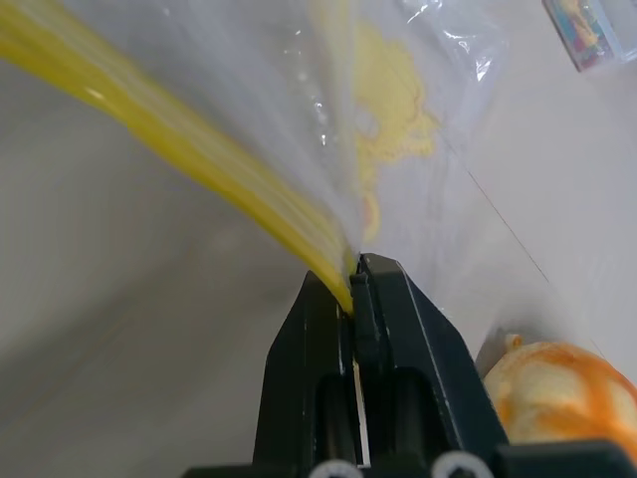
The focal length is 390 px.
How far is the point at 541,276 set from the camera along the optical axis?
16.8 centimetres

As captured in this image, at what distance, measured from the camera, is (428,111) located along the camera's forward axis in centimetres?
15.1

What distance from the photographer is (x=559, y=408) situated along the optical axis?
11.3 centimetres

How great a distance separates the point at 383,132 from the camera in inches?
5.40

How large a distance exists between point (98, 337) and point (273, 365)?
0.141ft

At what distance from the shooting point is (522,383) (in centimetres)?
12.0

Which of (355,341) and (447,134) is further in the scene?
(447,134)

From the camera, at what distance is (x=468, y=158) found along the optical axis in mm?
156

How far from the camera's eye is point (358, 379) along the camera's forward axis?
0.066 meters

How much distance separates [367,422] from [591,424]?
85mm

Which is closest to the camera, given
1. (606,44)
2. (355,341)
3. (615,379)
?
(355,341)

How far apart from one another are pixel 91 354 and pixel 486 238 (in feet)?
0.444

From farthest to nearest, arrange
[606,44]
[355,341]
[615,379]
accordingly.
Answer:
[606,44], [615,379], [355,341]

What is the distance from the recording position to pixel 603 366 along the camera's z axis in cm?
12.6

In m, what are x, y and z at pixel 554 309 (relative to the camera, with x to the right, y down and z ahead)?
(0.104, 0.031, 0.169)

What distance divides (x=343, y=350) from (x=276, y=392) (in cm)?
1.3

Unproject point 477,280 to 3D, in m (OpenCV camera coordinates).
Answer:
(0.060, 0.016, 0.145)

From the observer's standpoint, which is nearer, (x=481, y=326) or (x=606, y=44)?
(x=481, y=326)

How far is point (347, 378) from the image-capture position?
0.207ft

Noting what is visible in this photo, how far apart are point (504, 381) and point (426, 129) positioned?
0.299ft

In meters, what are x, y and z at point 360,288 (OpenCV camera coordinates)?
(0.009, 0.009, 0.073)

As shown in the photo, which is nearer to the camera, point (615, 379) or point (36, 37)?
point (36, 37)

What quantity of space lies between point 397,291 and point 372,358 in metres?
0.013
